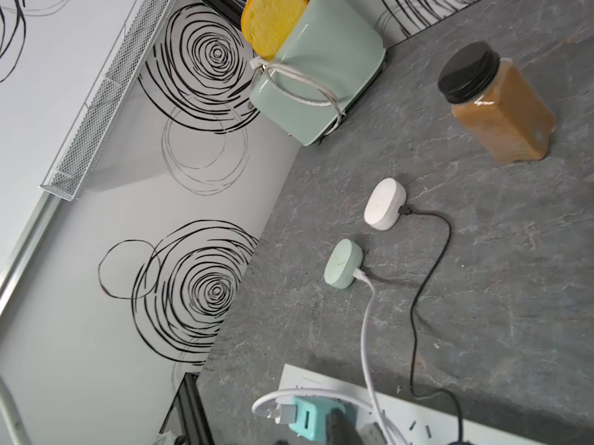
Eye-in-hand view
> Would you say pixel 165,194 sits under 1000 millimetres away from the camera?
yes
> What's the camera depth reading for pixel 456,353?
Somewhere near 277 millimetres.
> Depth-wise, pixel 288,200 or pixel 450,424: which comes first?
Pixel 450,424.
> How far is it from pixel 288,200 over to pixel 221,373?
About 328 millimetres apart.
